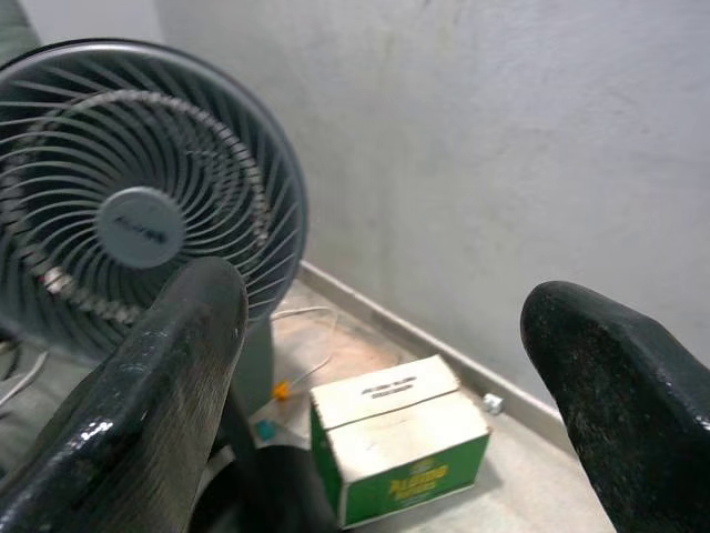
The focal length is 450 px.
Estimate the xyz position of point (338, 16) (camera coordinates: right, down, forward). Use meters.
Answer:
(-0.035, -0.464, 0.820)

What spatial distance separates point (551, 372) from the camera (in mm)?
90

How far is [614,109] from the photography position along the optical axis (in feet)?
1.898

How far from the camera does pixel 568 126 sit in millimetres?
627

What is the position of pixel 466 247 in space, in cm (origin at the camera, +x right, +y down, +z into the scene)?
(20.5, -4.1, 85.3)

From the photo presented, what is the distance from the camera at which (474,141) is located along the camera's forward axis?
2.448ft

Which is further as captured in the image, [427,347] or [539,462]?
[427,347]

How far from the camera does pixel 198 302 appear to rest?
0.077 metres

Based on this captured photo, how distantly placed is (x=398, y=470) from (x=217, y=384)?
0.736 metres

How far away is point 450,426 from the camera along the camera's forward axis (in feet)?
2.567

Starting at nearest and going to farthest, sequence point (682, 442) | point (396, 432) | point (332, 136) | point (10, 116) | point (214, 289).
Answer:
point (682, 442) < point (214, 289) < point (10, 116) < point (396, 432) < point (332, 136)

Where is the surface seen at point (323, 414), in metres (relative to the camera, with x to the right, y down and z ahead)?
(-0.061, 0.256, 0.792)

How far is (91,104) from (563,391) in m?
0.352

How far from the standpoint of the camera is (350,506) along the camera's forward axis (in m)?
0.757

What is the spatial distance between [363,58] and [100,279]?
64.8cm

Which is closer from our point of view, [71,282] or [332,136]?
[71,282]

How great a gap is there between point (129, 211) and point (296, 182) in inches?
5.04

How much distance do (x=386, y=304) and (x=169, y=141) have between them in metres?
0.817

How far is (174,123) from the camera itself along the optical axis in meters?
0.333

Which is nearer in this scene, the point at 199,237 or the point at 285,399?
the point at 199,237

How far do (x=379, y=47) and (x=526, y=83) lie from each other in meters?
0.280

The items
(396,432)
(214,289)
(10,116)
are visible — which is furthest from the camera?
(396,432)

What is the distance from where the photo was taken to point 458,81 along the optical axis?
2.350 feet
